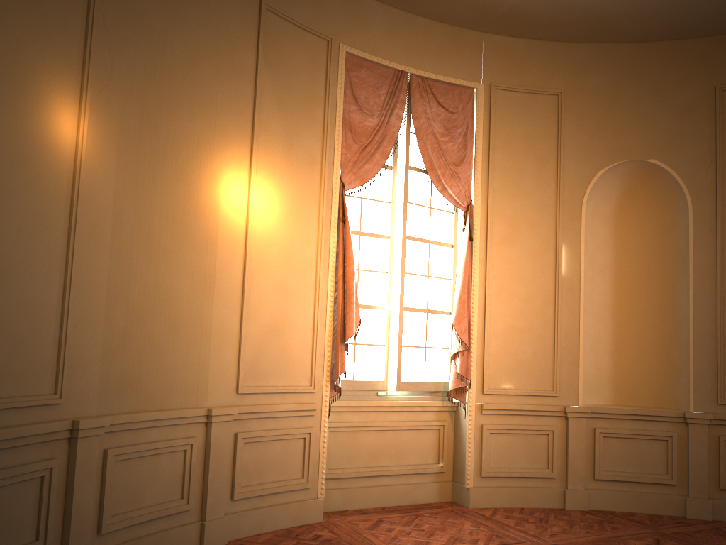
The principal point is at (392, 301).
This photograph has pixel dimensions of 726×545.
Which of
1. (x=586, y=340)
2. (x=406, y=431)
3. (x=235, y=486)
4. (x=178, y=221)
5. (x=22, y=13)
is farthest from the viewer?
(x=586, y=340)

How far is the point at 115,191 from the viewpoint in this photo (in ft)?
11.3

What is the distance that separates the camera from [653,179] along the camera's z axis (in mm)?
5923

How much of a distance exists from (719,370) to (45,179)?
5190mm

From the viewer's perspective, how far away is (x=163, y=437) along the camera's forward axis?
3778mm

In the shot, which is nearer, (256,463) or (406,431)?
(256,463)

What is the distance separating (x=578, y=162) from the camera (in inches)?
228

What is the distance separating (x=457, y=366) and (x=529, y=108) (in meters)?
2.47

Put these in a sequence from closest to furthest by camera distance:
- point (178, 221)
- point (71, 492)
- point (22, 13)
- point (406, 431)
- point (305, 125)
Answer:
point (22, 13), point (71, 492), point (178, 221), point (305, 125), point (406, 431)

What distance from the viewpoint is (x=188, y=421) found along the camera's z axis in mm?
3920

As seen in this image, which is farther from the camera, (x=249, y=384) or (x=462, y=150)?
(x=462, y=150)

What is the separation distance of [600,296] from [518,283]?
965mm

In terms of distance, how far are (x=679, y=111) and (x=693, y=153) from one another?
0.41 meters

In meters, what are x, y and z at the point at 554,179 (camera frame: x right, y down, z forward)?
(1.49, -1.12, 5.78)

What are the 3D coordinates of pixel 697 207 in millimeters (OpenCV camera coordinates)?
(2720, -835, 5590)

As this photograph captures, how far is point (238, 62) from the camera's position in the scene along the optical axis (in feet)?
14.3

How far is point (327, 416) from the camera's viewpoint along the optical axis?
4.85m

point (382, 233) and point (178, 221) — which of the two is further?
point (382, 233)

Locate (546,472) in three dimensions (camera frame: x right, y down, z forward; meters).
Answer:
(1.36, 1.50, 5.53)

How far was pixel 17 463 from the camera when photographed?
2835 mm

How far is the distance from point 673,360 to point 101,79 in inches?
200

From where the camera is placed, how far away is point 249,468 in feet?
14.3

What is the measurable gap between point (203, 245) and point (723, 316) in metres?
4.34
